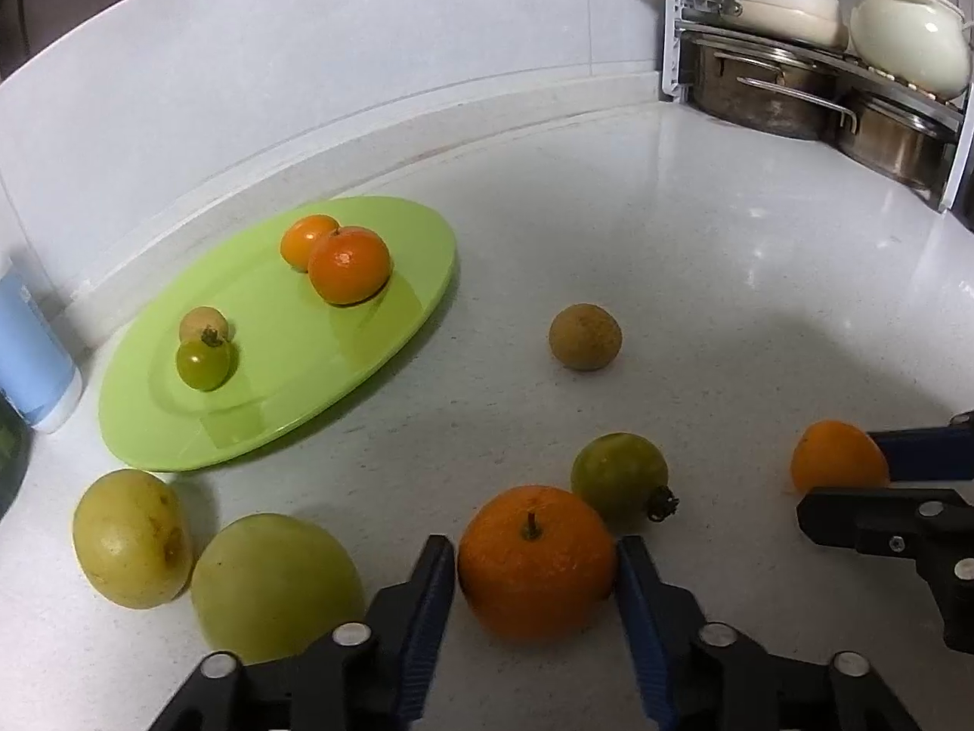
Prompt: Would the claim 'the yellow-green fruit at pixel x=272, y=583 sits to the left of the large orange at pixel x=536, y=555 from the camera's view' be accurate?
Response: yes

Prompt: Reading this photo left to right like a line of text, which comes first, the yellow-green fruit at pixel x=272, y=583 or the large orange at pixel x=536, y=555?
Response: the yellow-green fruit

